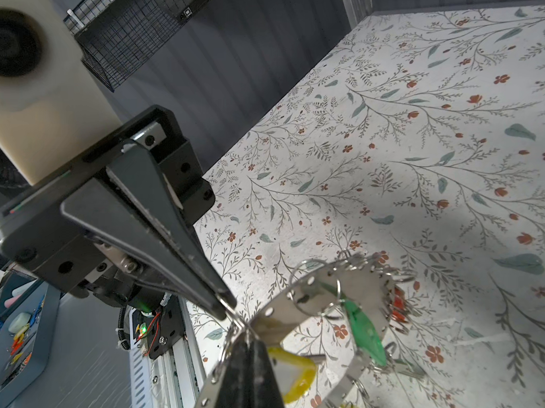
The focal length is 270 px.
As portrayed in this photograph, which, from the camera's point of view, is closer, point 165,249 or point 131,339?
point 165,249

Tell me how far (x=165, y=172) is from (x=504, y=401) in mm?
304

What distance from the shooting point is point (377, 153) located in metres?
0.431

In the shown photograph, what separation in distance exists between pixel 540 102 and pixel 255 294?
425mm

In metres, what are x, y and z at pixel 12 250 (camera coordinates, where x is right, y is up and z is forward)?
(-0.109, -0.018, 0.103)

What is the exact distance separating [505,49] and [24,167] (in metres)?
0.580

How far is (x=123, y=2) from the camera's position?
49.2 centimetres

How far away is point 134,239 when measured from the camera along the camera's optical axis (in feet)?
0.342

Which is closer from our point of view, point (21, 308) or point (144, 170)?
point (144, 170)

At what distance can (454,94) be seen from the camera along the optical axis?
422mm

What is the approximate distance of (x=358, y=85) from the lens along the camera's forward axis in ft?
1.811

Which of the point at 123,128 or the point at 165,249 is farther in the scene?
the point at 123,128

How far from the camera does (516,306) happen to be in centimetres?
25.6

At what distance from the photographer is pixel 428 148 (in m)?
0.391

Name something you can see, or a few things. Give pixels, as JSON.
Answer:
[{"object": "hoop", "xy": [372, 282]}]

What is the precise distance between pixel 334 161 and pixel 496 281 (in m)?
0.263

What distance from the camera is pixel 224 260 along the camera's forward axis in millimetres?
466

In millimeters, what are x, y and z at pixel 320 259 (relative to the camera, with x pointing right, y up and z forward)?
(64, -72, 376)
